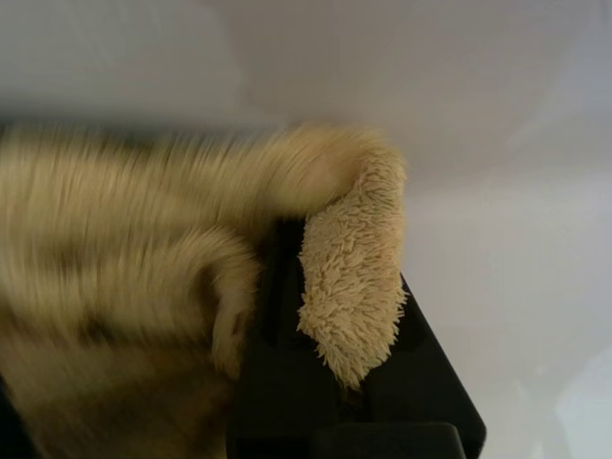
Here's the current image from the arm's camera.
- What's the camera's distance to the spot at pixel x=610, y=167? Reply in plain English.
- It's about 15.5 cm away.
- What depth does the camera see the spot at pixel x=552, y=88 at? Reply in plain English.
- The spot at pixel x=552, y=88 sits about 14.5 cm away.
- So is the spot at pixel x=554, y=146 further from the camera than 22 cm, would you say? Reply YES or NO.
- NO
